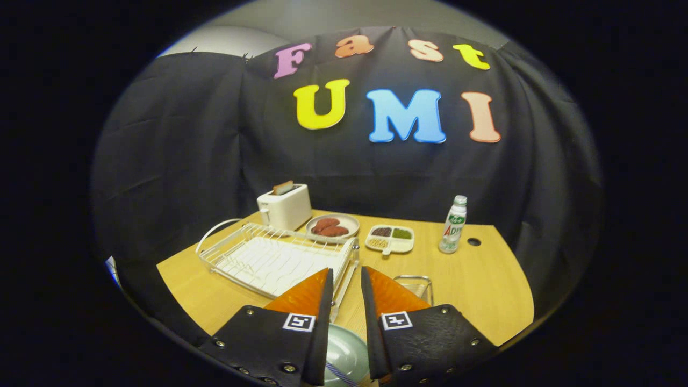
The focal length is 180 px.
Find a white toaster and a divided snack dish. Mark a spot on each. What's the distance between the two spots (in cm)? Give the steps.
White toaster: at (285, 206), depth ≈ 57.9 cm
Divided snack dish: at (390, 237), depth ≈ 56.0 cm
Difference in the image plane ≈ 37.6 cm
Depth difference = 57.9 − 56.0 = 1.9 cm
Total distance = √(difference in the image plane² + depth difference²) = √(37.6² + 1.9²) = 37.6 cm
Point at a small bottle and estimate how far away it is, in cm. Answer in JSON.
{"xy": [452, 224], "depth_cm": 43.0}
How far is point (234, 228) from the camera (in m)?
0.663
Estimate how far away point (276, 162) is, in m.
0.877
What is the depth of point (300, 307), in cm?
8.0
